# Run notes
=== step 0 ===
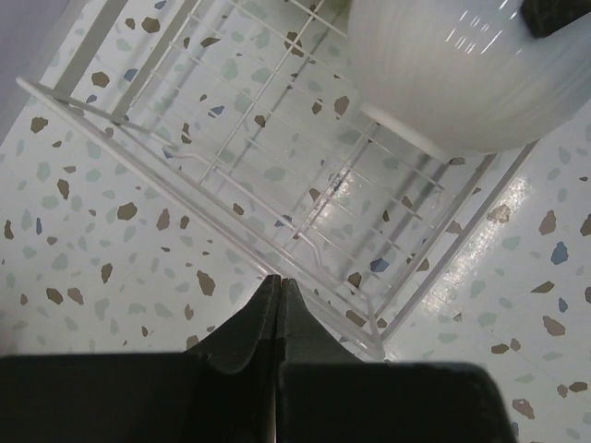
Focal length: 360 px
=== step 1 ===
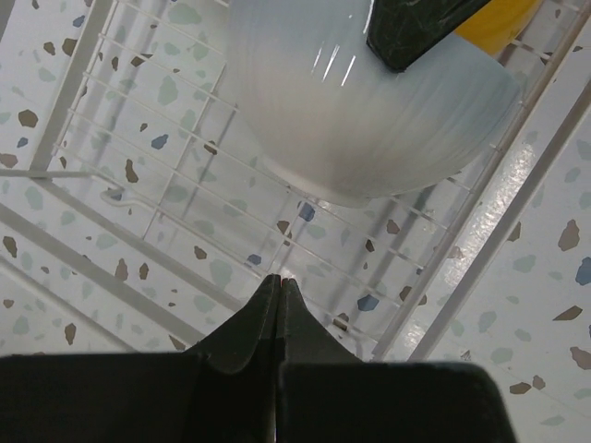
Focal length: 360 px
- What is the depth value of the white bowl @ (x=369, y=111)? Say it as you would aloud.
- one hundred seven millimetres
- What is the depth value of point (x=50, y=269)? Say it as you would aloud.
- three hundred seven millimetres
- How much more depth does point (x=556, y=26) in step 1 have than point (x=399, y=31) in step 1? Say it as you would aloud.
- one hundred thirty-eight millimetres
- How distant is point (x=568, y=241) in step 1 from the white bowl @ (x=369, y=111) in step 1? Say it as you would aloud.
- two hundred ten millimetres
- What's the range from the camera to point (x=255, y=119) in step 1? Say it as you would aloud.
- one hundred twenty-nine millimetres
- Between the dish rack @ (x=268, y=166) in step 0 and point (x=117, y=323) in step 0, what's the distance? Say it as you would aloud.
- two hundred eight millimetres
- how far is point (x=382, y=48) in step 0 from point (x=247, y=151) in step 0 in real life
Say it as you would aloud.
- one hundred ninety-nine millimetres
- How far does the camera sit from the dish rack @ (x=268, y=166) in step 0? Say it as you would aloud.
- three hundred twenty-three millimetres
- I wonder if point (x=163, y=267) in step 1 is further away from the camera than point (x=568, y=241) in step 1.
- yep
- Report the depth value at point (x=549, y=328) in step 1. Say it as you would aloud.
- two hundred forty-four millimetres
